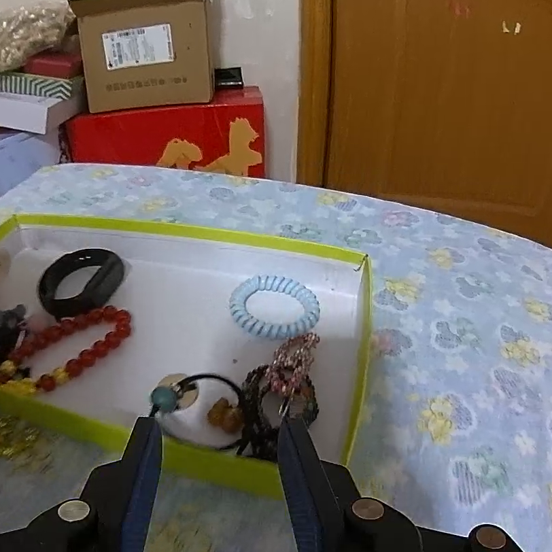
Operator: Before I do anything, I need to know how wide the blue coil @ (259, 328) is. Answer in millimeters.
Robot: roughly 55 millimeters
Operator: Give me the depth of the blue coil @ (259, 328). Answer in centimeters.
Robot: roughly 24 centimeters
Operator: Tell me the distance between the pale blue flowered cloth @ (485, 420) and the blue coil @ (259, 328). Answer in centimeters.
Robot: roughly 14 centimeters
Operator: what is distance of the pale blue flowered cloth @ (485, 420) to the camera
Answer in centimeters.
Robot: roughly 19 centimeters
